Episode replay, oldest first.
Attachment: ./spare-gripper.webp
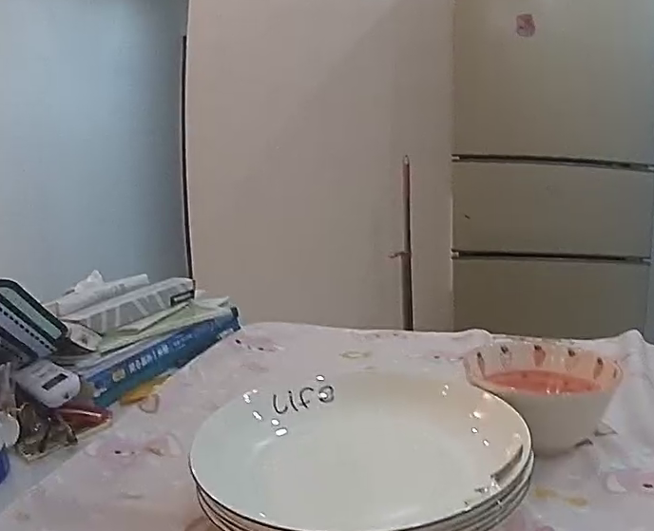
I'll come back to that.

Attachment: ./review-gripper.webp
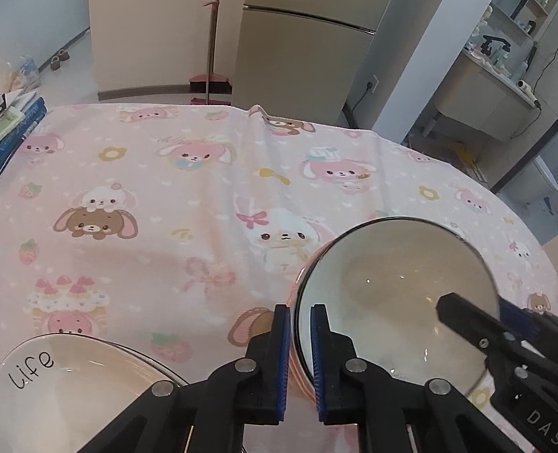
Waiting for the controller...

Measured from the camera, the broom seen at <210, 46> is 106 centimetres away.
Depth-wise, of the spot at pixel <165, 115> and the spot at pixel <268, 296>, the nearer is the spot at pixel <268, 296>.
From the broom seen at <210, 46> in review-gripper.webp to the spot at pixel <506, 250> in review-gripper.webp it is 135 centimetres.
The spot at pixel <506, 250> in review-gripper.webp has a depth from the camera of 30 centimetres.
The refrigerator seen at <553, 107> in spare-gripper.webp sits 134 centimetres from the camera.
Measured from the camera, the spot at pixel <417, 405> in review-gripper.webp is 6 centimetres away.
